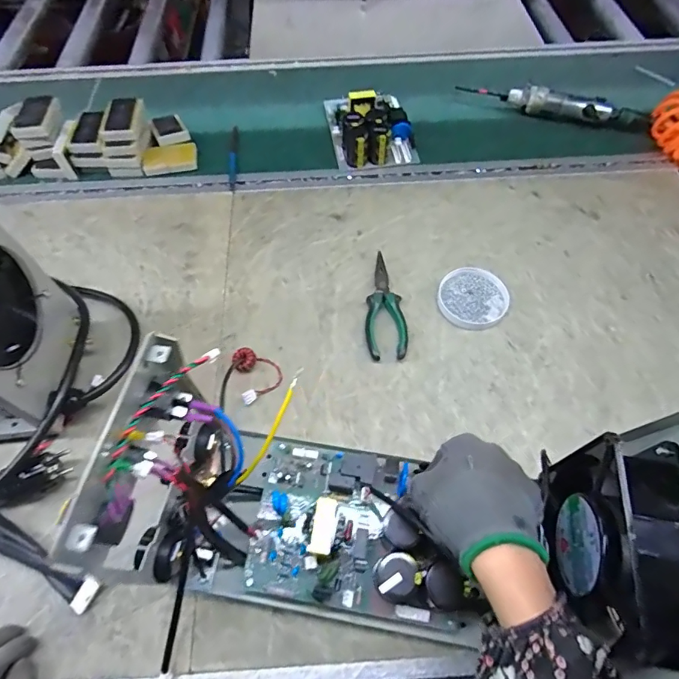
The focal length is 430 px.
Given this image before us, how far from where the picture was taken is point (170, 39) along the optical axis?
148.4 cm

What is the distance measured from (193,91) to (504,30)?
0.626 meters

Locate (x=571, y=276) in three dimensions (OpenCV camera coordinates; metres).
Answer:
(0.310, -0.084, 0.577)

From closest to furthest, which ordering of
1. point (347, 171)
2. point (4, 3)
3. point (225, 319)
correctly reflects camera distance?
point (225, 319) < point (347, 171) < point (4, 3)

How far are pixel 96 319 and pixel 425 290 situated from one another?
42.9 centimetres

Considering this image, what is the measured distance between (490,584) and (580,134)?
0.733 meters

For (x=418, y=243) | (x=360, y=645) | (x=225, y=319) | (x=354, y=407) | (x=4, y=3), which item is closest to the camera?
(x=360, y=645)

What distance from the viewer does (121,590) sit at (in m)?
0.409

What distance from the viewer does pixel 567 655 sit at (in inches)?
9.28

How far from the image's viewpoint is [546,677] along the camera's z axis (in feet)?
0.766

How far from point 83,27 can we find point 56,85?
290mm

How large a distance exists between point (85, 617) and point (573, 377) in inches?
22.20

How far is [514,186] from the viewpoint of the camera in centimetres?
66.4

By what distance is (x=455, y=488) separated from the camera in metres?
0.307

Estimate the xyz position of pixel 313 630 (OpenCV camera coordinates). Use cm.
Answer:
(-2.3, 26.2, 38.8)

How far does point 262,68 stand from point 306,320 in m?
0.583

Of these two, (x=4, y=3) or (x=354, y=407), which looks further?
(x=4, y=3)

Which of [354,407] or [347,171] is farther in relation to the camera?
[347,171]

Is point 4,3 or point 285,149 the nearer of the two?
point 285,149

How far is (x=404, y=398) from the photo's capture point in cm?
50.1

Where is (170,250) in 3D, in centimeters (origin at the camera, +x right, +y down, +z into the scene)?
(-24.2, -12.7, 61.9)

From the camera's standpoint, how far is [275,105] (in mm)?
793

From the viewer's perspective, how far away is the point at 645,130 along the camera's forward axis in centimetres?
70.1
